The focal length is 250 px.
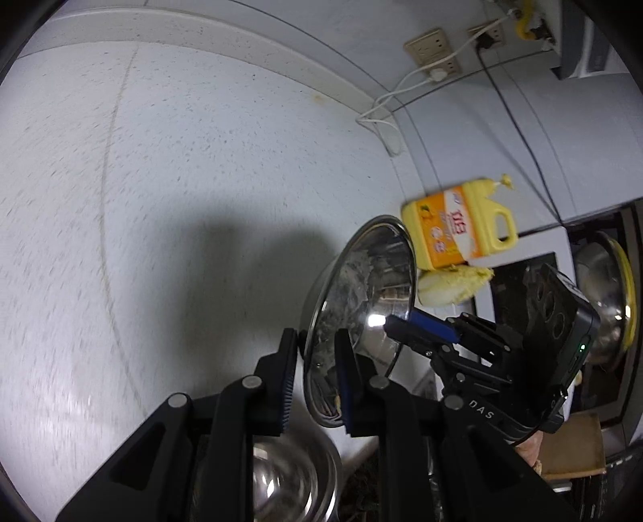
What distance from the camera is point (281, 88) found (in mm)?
315

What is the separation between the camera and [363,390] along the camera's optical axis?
3.00 inches

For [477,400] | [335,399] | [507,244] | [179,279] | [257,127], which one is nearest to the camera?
[477,400]

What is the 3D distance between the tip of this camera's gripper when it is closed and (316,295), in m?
0.022

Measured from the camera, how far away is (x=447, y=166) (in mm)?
428

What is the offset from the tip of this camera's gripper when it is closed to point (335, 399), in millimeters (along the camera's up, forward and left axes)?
(-45, 7, -11)

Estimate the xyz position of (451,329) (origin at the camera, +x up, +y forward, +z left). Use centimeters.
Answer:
(-4.6, 16.7, -10.2)

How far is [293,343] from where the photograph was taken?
0.108m

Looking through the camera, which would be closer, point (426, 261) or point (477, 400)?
point (477, 400)

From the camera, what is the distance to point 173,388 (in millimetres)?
147

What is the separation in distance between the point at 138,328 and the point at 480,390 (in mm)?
242

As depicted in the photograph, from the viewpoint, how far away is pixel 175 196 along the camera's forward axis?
18.1 cm

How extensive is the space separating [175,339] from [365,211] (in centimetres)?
32.8

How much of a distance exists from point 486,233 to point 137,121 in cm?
49.5

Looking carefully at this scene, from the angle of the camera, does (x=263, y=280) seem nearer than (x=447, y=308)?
Yes

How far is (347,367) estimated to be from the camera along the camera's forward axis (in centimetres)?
8.9

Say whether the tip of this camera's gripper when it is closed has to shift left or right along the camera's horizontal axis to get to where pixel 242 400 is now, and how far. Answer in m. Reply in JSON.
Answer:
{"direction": "left", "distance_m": 0.023}

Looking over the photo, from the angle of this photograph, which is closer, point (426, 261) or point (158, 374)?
point (158, 374)

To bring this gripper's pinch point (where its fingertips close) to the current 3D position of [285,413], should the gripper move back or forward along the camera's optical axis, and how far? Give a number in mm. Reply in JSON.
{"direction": "back", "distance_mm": 61}

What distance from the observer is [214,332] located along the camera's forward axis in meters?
0.183

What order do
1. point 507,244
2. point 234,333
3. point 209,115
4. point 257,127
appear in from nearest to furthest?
point 234,333, point 209,115, point 257,127, point 507,244

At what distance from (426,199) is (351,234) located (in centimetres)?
18.4

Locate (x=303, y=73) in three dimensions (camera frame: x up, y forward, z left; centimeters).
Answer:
(32.2, 31.0, 2.6)

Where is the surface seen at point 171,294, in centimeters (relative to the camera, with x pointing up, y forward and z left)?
(-1.9, 16.6, 11.3)

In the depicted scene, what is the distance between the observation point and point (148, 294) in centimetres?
15.2

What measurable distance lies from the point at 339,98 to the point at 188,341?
473 millimetres

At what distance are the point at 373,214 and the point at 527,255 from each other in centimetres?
32.6
